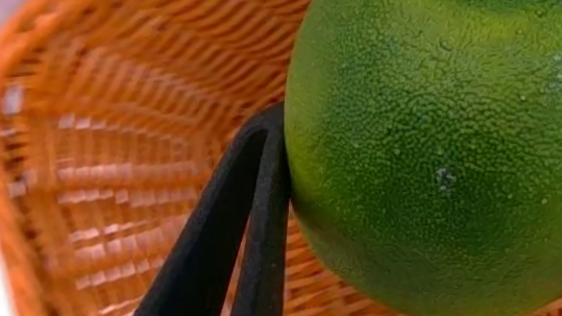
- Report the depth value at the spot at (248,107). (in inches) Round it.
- 11 in
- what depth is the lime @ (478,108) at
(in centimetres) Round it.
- 9 cm
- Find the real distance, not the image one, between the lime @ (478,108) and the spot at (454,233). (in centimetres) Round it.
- 2 cm
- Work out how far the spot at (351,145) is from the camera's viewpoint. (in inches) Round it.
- 4 in
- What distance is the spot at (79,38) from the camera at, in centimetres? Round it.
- 23 cm
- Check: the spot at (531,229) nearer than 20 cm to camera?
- yes
